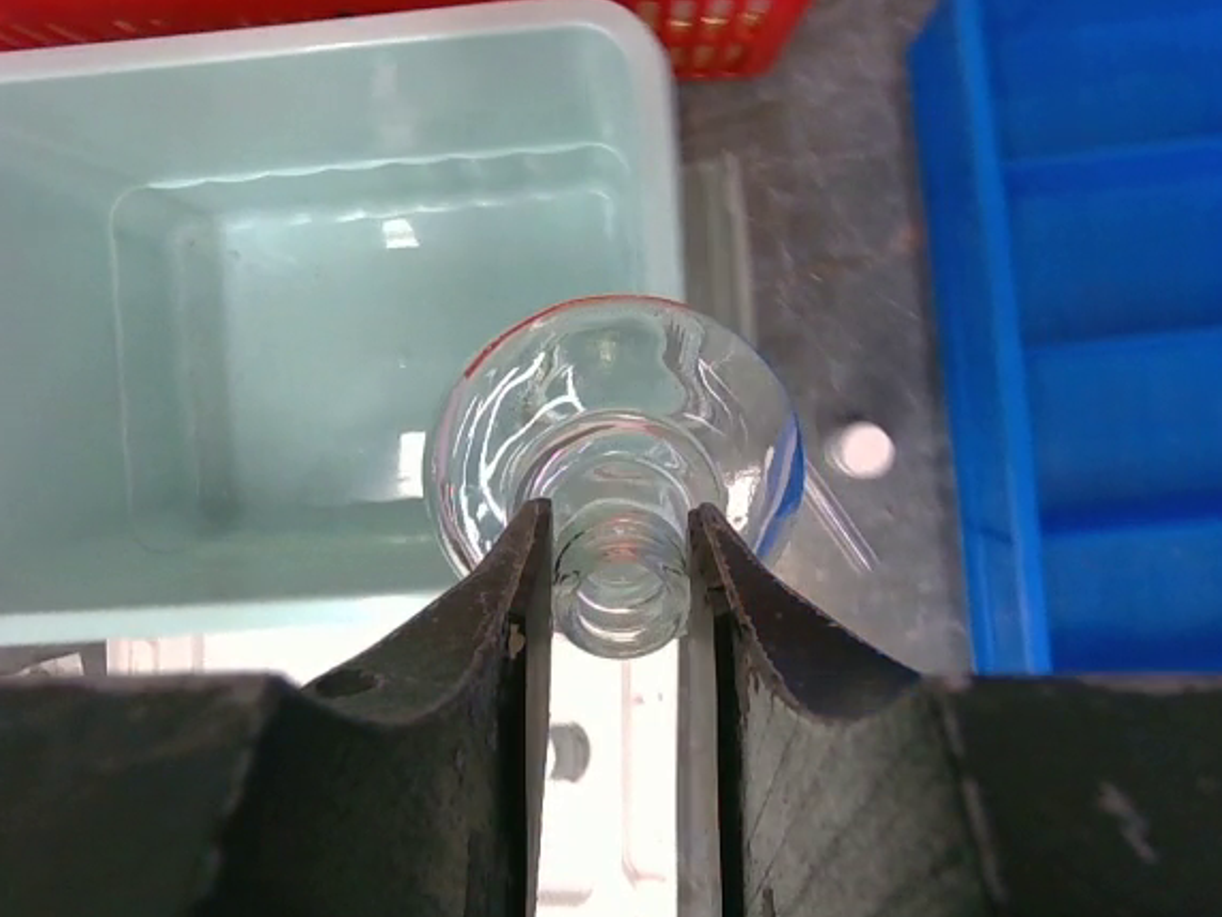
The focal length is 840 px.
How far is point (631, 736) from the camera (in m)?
0.425
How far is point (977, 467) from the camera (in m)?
0.392
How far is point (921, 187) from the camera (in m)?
0.424
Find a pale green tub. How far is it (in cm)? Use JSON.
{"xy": [240, 246], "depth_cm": 44.0}
